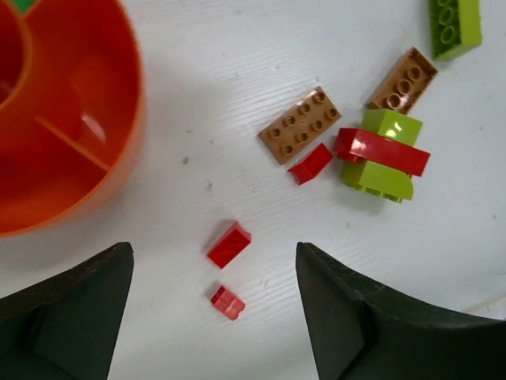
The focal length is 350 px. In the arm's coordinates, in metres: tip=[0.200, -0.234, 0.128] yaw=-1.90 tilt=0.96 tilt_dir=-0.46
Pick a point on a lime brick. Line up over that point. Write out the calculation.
Lime brick: pixel (454, 12)
Spot straight below the gripper: (189, 242)
Offset right in the picture ≈ 0.215 m
Offset up in the picture ≈ 0.188 m
Picture right, in the arm's axes = (cos(yaw), sin(yaw)) = (cos(-1.90), sin(-1.90)) = (-0.323, -0.946)
Picture up, in the arm's axes = (-sin(yaw), cos(yaw)) = (0.946, -0.323)
Move = offset right · picture right + offset up · picture up = 0.215 · (-0.323, -0.946) + 0.188 · (0.946, -0.323) = (0.108, -0.264) m
New position = tip + move = (0.200, -0.234) + (0.108, -0.264) = (0.308, -0.498) m
Length of the move = √(0.108² + (-0.264)²) = 0.285 m
Lined up to begin with (within 0.02 m)? 0.285 ≥ 0.02, so no
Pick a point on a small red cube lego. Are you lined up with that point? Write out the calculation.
Small red cube lego: pixel (235, 238)
Spot straight below the gripper: (189, 242)
Offset right in the picture ≈ 0.032 m
Offset up in the picture ≈ 0.003 m
Picture right, in the arm's axes = (cos(yaw), sin(yaw)) = (cos(-1.90), sin(-1.90)) = (-0.323, -0.946)
Picture up, in the arm's axes = (-sin(yaw), cos(yaw)) = (0.946, -0.323)
Move = offset right · picture right + offset up · picture up = 0.032 · (-0.323, -0.946) + 0.003 · (0.946, -0.323) = (-0.007, -0.031) m
New position = tip + move = (0.200, -0.234) + (-0.007, -0.031) = (0.193, -0.265) m
Length of the move = √((-0.007)² + (-0.031)²) = 0.032 m
Lined up (within 0.02 m)? 0.032 ≥ 0.02, so no
